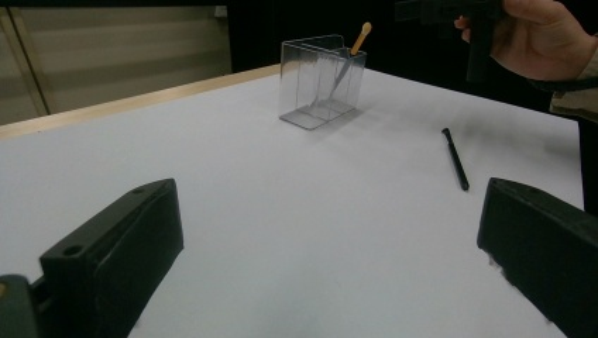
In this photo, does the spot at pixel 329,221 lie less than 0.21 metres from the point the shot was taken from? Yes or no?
no
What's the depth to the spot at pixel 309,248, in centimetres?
Its depth is about 23.2 centimetres.
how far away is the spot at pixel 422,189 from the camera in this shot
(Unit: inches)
The depth is 12.3 inches.
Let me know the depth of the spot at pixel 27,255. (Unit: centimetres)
Close to 20.3 centimetres.
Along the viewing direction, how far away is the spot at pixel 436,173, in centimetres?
It's roughly 34.0 centimetres from the lens.
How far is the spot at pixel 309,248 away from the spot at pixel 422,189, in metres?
It's about 0.148 metres.
